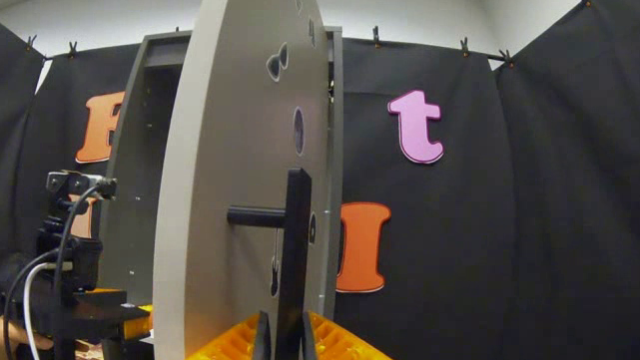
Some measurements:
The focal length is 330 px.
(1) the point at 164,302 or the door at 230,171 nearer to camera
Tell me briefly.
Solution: The point at 164,302 is nearer the lens.
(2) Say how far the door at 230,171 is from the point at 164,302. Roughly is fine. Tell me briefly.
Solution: Roughly 0.06 m in a straight line.
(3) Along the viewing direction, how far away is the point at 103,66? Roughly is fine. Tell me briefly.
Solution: Its depth is about 0.56 m.
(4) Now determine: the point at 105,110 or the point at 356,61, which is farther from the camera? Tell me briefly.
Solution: My answer is the point at 356,61.
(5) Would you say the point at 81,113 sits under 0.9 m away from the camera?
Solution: Yes
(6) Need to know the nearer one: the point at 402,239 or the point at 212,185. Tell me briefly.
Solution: The nearer one is the point at 212,185.
